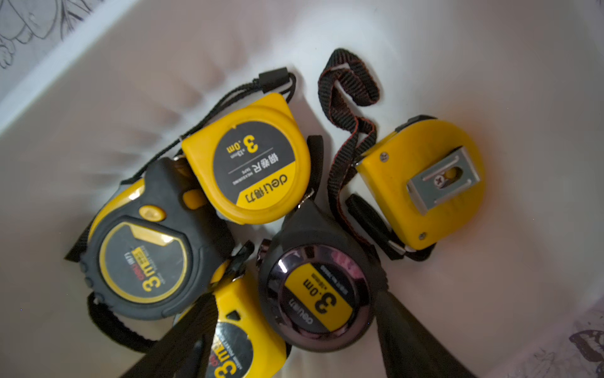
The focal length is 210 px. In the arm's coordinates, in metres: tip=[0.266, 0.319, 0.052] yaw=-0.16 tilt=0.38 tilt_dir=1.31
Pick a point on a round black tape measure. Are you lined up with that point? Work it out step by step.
Round black tape measure: at (318, 294)
Where the gripper would land: (297, 295)
Error right in the picture: about 0.010 m
Error up in the picture: about 0.001 m
Picture right, in the arm's axes = (cos(yaw), sin(yaw)) = (cos(-0.16), sin(-0.16)) = (0.987, -0.159)
Picture up, in the arm's axes = (-sin(yaw), cos(yaw)) = (0.159, 0.987)
Move = error right * picture right + error up * picture up = 0.010 * (0.987, -0.159) + 0.001 * (0.159, 0.987) = (0.010, -0.001) m
Target = tip + move = (0.266, 0.319) + (0.010, -0.001) = (0.276, 0.318) m
Distance to move = sqrt(0.010^2 + (-0.001)^2) = 0.010 m
Lined up (within 0.02 m)? 0.010 < 0.02, so yes
